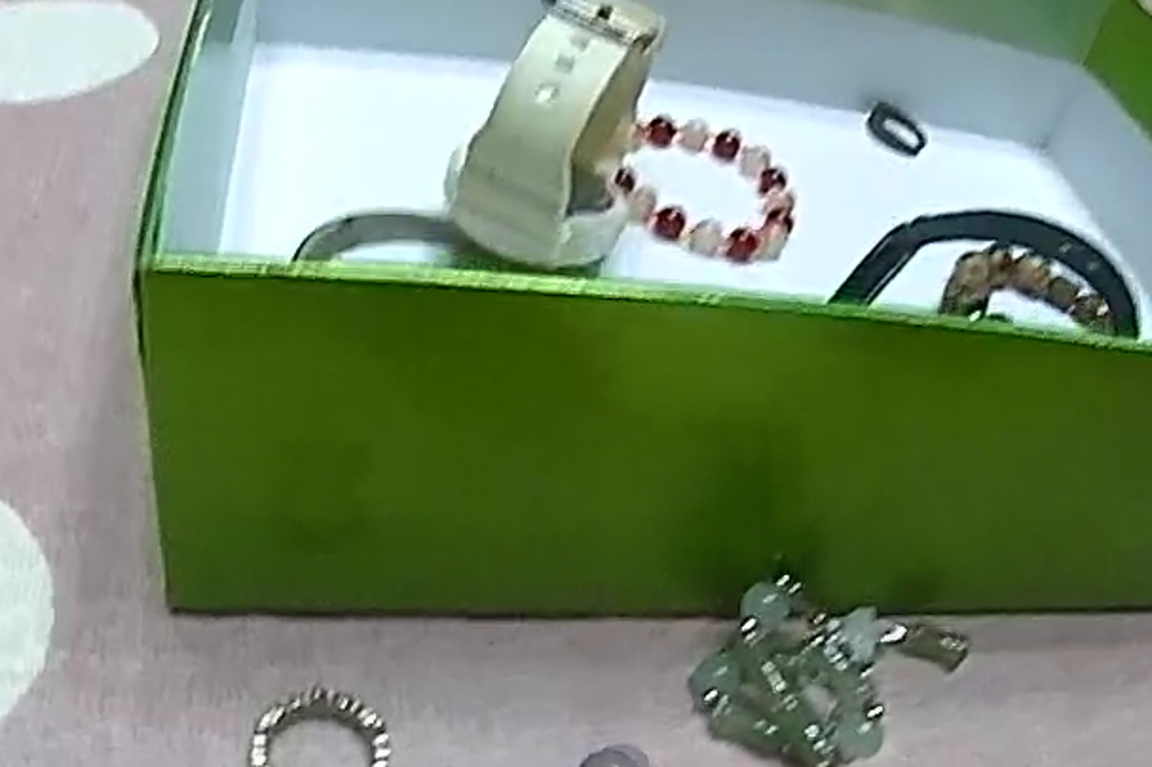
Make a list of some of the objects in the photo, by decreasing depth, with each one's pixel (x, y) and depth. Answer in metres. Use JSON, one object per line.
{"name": "brown bead bracelet", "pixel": [980, 276], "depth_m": 0.298}
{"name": "red bead bracelet", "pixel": [763, 240], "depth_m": 0.290}
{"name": "black ring", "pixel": [1082, 259], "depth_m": 0.228}

